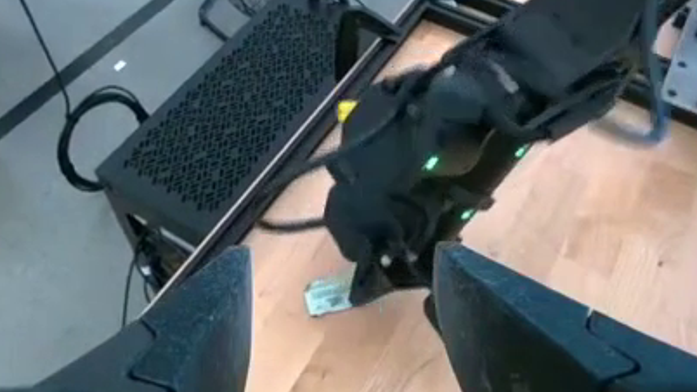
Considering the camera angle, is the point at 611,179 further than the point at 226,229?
Yes

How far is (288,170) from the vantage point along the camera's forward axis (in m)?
0.55

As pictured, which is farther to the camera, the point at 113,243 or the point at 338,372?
the point at 113,243

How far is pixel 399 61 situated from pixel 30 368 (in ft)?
3.60

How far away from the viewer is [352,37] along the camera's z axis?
687mm

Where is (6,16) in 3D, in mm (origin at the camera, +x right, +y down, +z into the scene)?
(-1213, -634, 1826)

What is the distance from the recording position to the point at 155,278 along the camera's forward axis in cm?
102.7

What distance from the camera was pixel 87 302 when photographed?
1.31m

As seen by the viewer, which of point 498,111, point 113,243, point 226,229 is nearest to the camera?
point 498,111

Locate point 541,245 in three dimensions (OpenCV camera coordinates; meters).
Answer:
(0.178, 0.045, 0.550)

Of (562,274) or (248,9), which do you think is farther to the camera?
(248,9)

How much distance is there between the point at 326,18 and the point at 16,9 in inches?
55.27

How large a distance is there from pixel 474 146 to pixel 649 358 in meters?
0.28

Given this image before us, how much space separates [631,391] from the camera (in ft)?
0.20

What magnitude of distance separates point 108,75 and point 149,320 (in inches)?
73.09

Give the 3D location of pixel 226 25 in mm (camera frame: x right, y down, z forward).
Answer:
(-425, -592, 1881)

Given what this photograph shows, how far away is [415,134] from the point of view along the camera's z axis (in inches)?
12.69

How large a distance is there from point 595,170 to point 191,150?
592 mm

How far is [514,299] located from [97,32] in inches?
80.38

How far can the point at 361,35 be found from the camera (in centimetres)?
68.0

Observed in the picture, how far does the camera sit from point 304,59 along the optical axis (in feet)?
3.40

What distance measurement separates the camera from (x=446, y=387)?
466 millimetres

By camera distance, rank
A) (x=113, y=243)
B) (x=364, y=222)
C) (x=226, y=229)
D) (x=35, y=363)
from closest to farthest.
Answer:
(x=364, y=222), (x=226, y=229), (x=35, y=363), (x=113, y=243)
